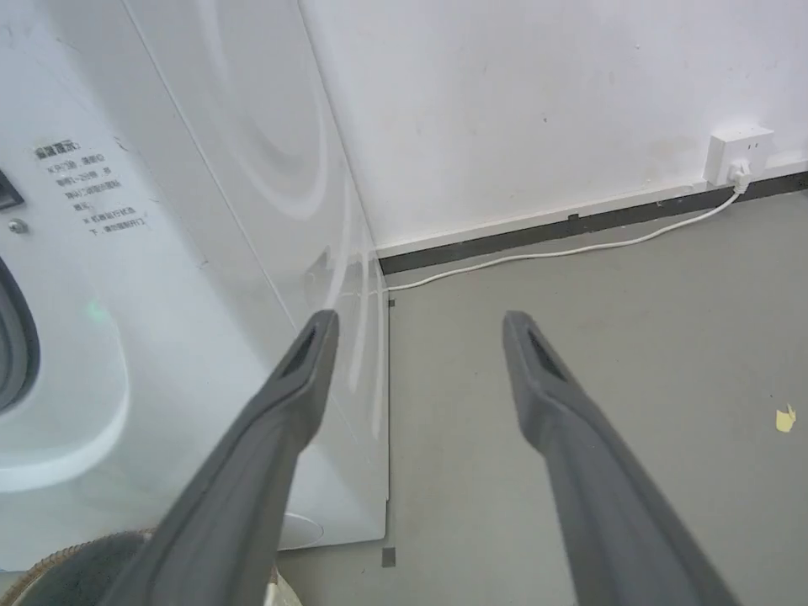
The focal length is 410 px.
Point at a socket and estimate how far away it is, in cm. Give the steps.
Position in the image: (736, 151)
Opposite edges: (707, 155), (769, 155)
Apparent span = 769 − 707 = 62 px
Real span ≈ 10.9 cm
Depth = focal length × real span ÷ apparent span = 410 × 10.9 ÷ 62 = 72.1 cm
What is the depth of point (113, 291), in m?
0.228
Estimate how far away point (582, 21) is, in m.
0.608
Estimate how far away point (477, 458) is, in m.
0.538
